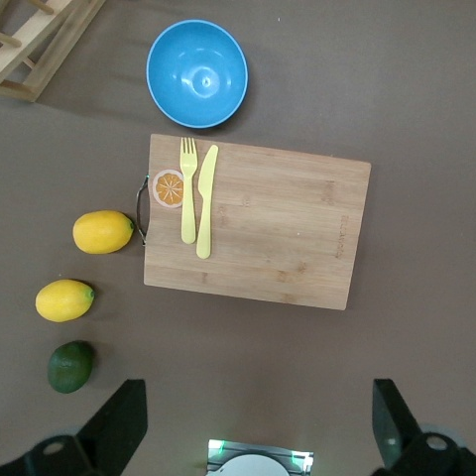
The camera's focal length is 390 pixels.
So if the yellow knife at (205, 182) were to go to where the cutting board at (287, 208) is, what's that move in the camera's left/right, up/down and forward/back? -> right by 0.122 m, down by 0.038 m and forward by 0.012 m
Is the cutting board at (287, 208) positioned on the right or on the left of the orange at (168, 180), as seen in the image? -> right
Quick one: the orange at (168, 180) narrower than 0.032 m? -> no
